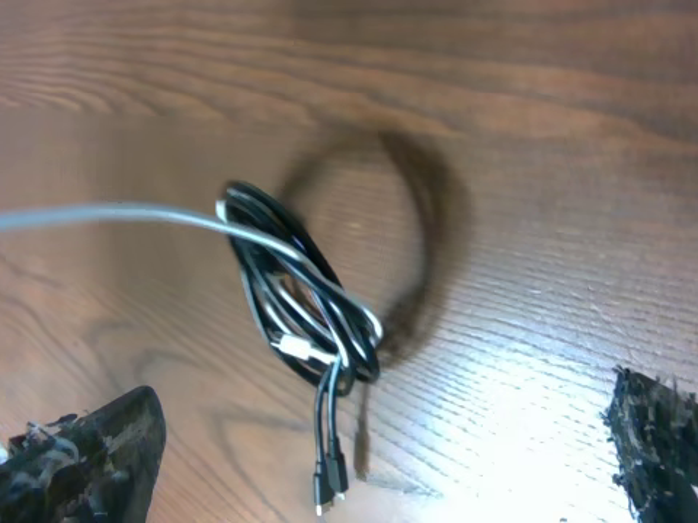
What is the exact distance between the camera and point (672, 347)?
172mm

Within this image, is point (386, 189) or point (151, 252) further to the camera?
point (151, 252)

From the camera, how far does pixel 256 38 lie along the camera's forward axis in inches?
12.15

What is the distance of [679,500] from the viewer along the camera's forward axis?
0.08 meters

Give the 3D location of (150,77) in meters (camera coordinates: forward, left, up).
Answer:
(0.388, 0.160, 0.149)

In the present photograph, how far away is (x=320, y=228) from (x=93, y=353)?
0.32m

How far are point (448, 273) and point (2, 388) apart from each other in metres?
0.68

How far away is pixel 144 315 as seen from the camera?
411 millimetres

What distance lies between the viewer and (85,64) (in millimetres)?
460

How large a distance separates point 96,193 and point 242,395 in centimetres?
25.8

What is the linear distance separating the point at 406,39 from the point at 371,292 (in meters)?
0.13

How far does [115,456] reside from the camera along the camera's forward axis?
0.275 feet

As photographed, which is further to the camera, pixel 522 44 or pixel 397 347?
pixel 397 347

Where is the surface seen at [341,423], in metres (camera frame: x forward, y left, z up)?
(0.278, 0.004, -0.095)

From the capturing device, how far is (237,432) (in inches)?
13.31

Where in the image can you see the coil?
(306, 297)

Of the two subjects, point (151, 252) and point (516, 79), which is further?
point (151, 252)

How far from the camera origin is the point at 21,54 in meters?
0.56
